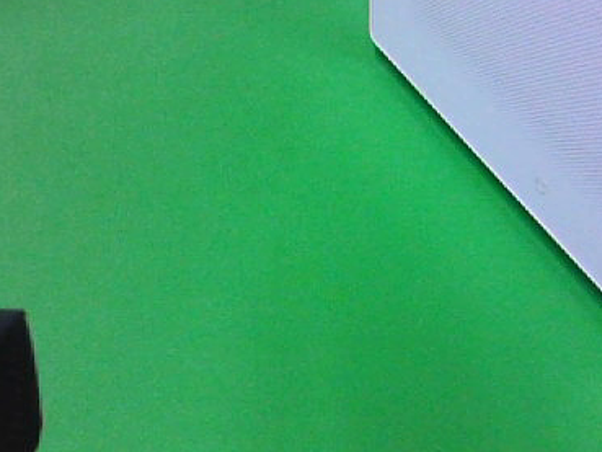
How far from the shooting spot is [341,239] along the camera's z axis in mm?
438

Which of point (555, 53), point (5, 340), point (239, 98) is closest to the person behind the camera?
point (5, 340)

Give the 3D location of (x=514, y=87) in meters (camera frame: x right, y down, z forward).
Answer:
(0.108, -0.070, 0.397)

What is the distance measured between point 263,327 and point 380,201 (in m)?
0.100

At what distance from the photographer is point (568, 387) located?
37.4 centimetres

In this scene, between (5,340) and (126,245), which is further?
(126,245)

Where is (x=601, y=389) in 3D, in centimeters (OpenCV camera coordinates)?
(13.8, 7.5, 37.2)

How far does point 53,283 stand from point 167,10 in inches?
9.29

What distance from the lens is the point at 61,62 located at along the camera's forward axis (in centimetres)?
55.5

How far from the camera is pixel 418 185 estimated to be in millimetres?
457

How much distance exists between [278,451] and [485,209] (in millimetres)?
171

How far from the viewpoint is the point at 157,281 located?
1.422ft

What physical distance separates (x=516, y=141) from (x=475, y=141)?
41mm

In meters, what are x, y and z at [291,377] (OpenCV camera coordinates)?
(-0.004, 0.071, 0.391)

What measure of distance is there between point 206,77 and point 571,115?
0.846 feet

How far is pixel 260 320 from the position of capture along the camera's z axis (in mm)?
412

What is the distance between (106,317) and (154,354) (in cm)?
3.5

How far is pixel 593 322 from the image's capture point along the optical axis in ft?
1.290

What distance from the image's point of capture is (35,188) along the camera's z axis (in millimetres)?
483

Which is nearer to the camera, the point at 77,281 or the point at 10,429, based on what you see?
the point at 10,429

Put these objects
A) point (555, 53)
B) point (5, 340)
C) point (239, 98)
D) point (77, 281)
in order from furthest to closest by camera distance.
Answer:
1. point (239, 98)
2. point (77, 281)
3. point (555, 53)
4. point (5, 340)

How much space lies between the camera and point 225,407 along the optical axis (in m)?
0.385

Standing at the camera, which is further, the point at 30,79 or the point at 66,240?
the point at 30,79
